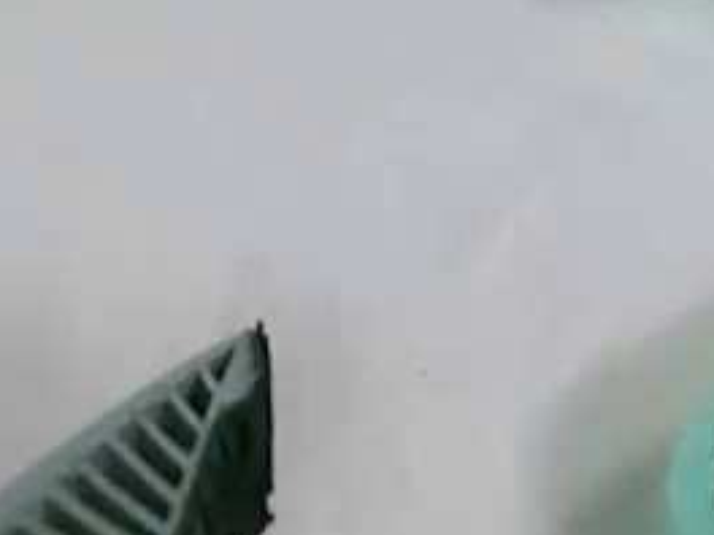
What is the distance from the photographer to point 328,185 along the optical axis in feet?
0.72

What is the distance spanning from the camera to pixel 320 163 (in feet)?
0.73

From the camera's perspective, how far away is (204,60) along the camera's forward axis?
0.764 feet

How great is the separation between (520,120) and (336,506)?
0.245 ft

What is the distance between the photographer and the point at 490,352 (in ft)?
0.67

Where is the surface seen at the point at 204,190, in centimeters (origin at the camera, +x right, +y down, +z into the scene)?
(-2.8, -1.4, 22.3)

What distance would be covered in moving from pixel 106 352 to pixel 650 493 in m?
0.09

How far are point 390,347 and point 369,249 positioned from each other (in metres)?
0.02

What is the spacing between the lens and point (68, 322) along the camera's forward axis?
0.711 feet

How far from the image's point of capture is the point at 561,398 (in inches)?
7.93

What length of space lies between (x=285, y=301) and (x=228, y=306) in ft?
0.03

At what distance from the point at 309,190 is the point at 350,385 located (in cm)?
3.7

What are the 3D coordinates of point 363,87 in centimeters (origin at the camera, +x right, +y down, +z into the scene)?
(0.1, -3.4, 22.6)

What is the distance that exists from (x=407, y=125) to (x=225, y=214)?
0.04 metres

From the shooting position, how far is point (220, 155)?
0.23 m

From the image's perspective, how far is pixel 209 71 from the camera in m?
0.23

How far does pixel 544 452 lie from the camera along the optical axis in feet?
0.65

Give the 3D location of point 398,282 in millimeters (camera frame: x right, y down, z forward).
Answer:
(7, 2, 212)
